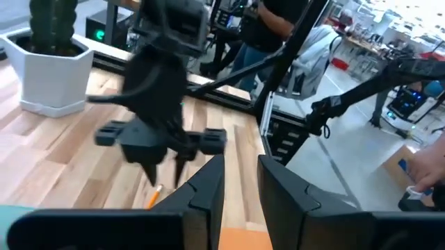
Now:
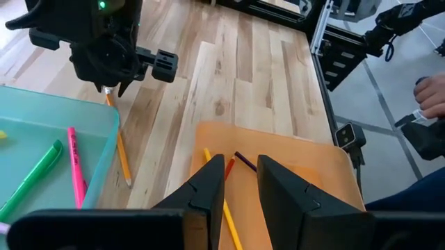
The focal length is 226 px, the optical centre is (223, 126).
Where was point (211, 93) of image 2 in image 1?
[163, 181]
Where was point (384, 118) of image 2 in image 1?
[338, 183]
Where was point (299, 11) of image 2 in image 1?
[249, 98]
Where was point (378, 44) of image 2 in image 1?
[317, 125]
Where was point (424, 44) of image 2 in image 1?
[359, 117]
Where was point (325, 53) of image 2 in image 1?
[274, 133]
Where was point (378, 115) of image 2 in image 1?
[332, 181]
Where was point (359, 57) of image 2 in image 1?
[304, 137]
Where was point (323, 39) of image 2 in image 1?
[271, 122]
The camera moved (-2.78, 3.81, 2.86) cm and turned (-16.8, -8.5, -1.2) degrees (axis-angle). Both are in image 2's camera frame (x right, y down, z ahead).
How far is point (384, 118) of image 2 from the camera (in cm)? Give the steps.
In image 1: (338, 183)
Lens distortion: small
With the camera's turn undone = (338, 183) rotated by (16.8, 8.5, 1.2) degrees = (379, 120)
Parallax in x = 379 - 384 = -5 px, too small to triangulate
Depth ≈ 210.1 cm
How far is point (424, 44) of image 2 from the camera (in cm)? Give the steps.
In image 1: (359, 117)
Lens distortion: small
With the camera's turn undone = (359, 117) rotated by (16.8, 8.5, 1.2) degrees = (421, 46)
Parallax in x = 421 - 424 = -3 px, too small to triangulate
Depth ≈ 353.8 cm
